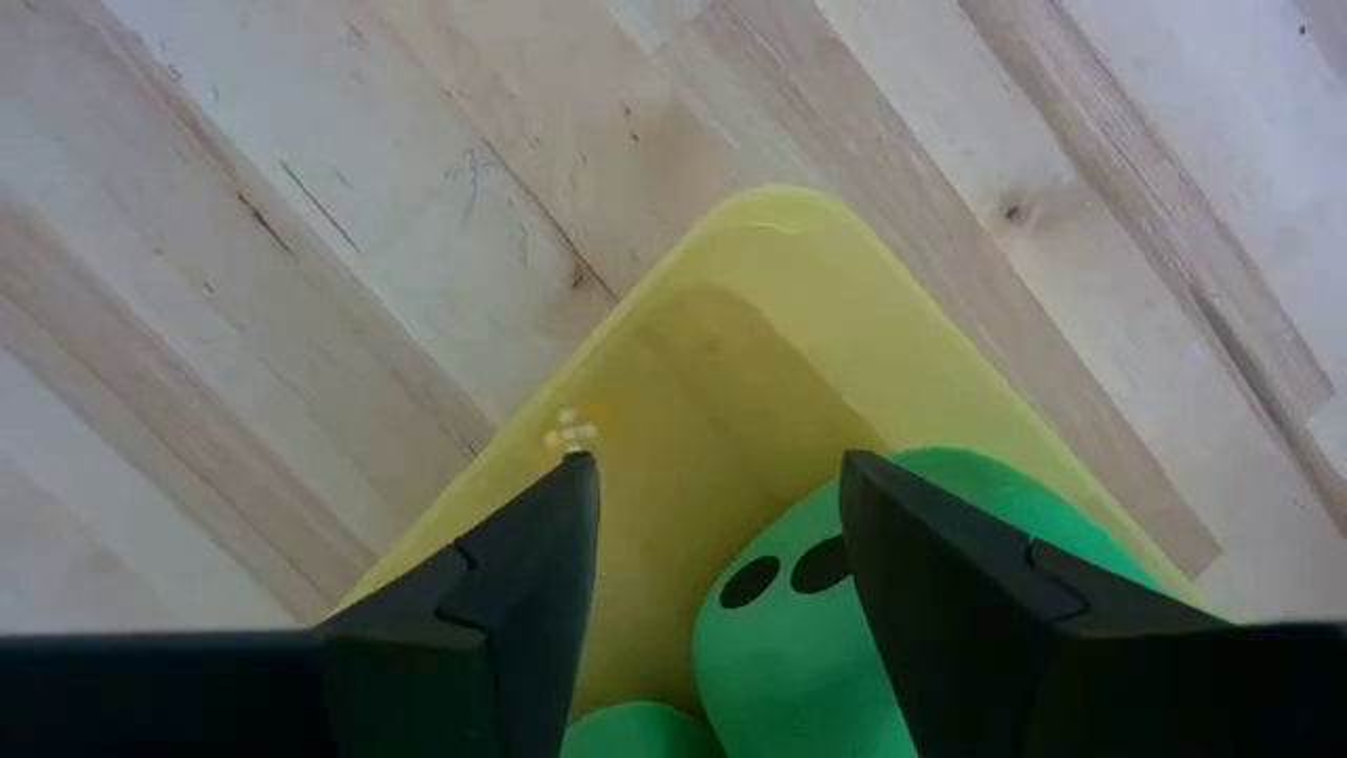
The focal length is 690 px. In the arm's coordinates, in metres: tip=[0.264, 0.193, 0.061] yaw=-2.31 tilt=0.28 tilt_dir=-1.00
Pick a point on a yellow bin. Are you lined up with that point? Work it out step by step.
Yellow bin: pixel (779, 356)
Spot straight below the gripper: (690, 420)
Offset right in the image ≈ 0.024 m
Offset up in the image ≈ 0.017 m
Image right, in the arm's axes = (cos(yaw), sin(yaw)) = (cos(-2.31), sin(-2.31)) = (-0.674, -0.739)
Image up, in the arm's axes = (-sin(yaw), cos(yaw)) = (0.739, -0.674)
Move = offset right * image right + offset up * image up = 0.024 * (-0.674, -0.739) + 0.017 * (0.739, -0.674) = (-0.004, -0.029) m
Goal = tip + move = (0.264, 0.193) + (-0.004, -0.029) = (0.260, 0.164) m
Length of the move = sqrt((-0.004)^2 + (-0.029)^2) = 0.029 m
Lined up (within 0.02 m)? 0.029 >= 0.02, so no
